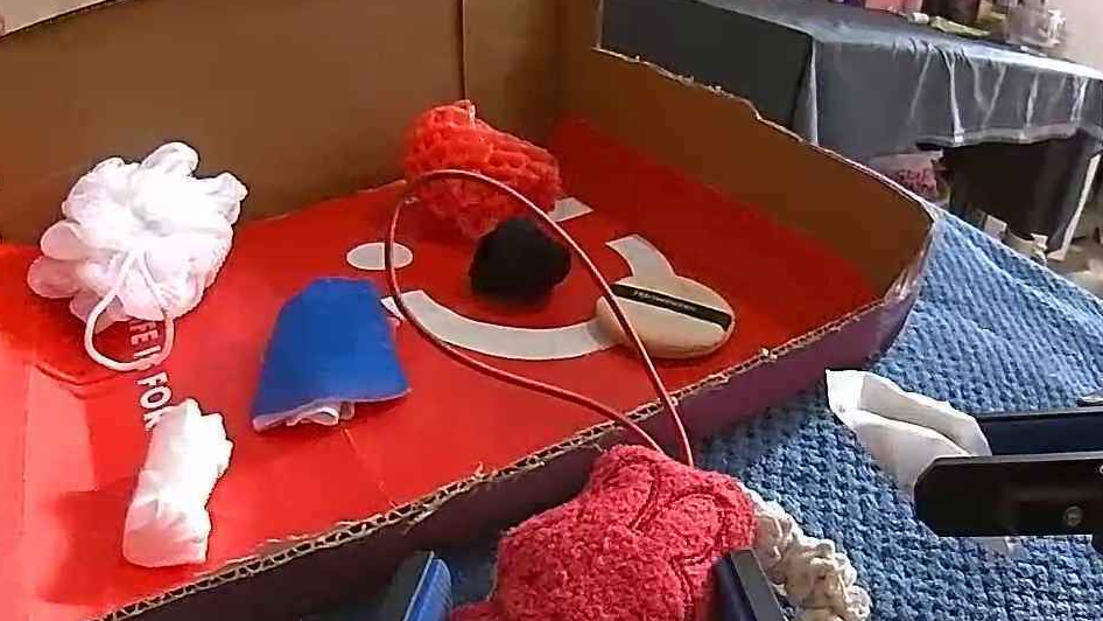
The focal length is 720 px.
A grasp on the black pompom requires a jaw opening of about 3.6 centimeters.
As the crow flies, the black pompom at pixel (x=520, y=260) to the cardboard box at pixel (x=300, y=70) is 16.8 centimeters.
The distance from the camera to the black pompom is 28.6 centimeters.
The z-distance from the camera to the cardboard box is 32.6 centimeters.
